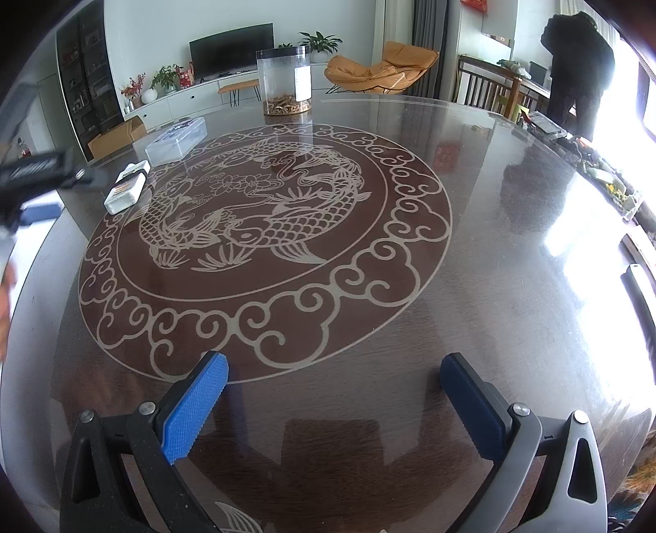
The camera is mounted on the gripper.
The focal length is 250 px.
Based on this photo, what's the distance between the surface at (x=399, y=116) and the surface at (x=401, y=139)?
4.4 in
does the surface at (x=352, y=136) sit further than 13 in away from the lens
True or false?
false
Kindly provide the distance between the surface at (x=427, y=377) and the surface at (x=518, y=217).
7.2 in
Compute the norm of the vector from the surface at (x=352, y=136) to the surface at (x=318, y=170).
3.7 in
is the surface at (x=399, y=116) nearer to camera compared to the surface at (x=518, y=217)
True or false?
false
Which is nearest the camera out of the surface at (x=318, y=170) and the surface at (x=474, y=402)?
the surface at (x=474, y=402)
